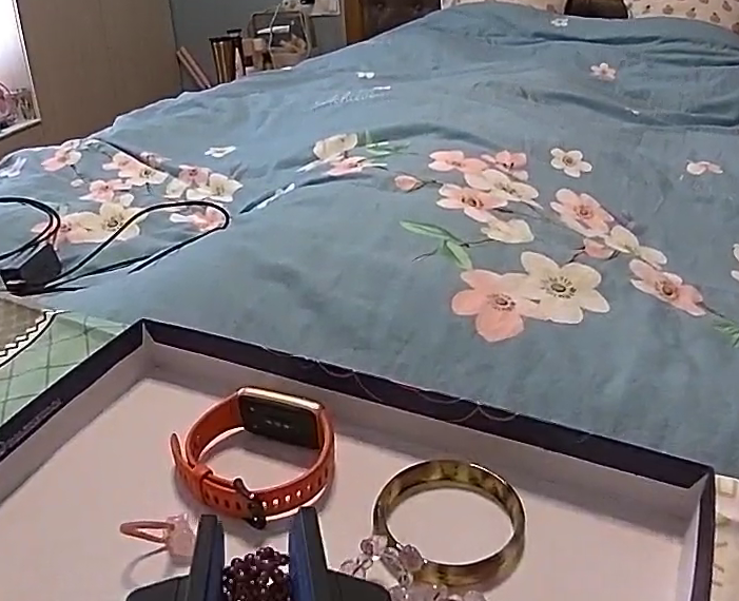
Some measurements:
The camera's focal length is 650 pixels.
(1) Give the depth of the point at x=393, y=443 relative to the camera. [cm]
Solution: 29.3
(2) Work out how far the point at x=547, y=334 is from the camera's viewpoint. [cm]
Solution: 48.8
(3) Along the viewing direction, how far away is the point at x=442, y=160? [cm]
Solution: 76.7
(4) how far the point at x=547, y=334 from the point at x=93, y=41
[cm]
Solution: 251.1
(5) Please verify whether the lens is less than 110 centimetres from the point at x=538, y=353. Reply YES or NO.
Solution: YES
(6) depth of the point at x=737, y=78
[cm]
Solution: 142.1
